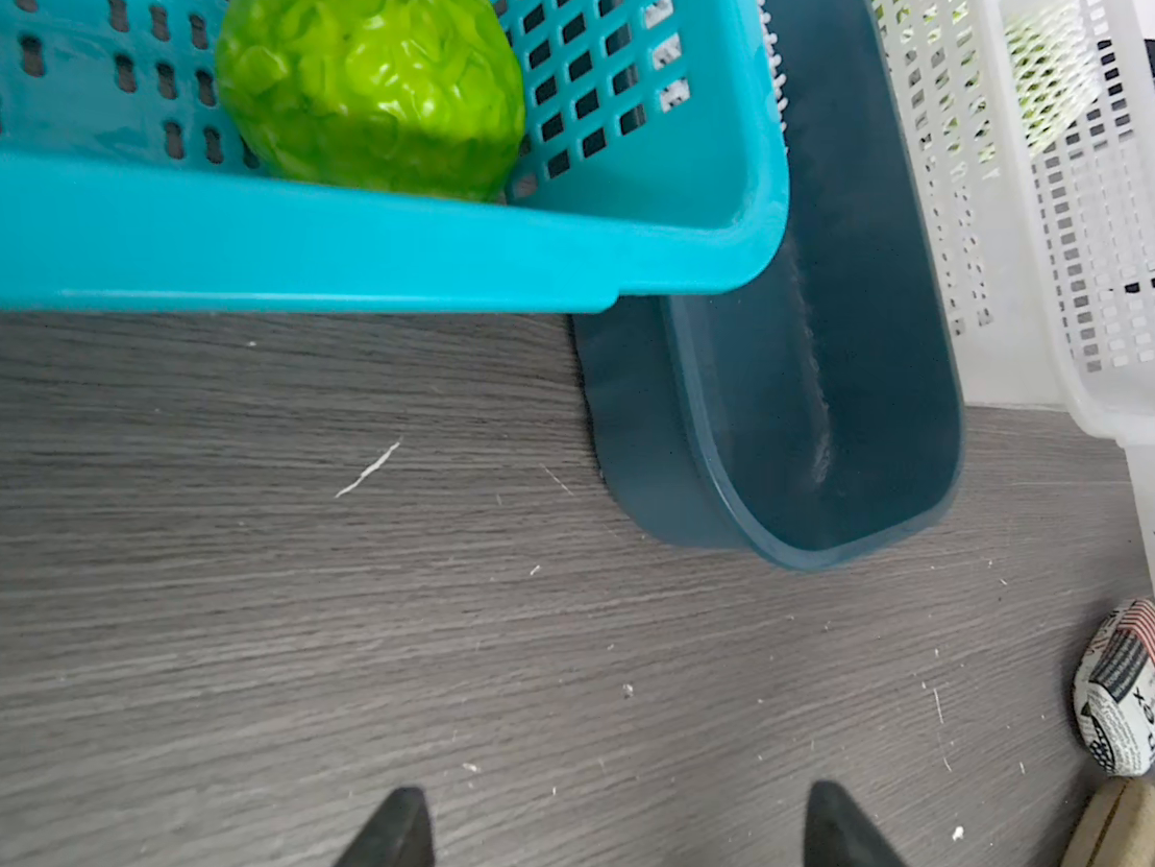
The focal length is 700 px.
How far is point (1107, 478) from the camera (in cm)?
58.7
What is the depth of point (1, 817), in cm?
14.1
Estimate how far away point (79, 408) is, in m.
0.161
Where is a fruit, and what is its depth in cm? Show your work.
Position in the image: (367, 65)
Edges: (219, 35), (519, 67)
Size in pixels = √((519 − 219)² + (67 − 35)²) = 302 px
Actual size ≈ 6.9 cm
Depth = focal length × actual size / size in pixels = 700 × 6.9 / 302 = 16.0 cm
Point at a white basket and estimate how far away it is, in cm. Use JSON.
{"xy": [1061, 342], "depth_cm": 27.0}
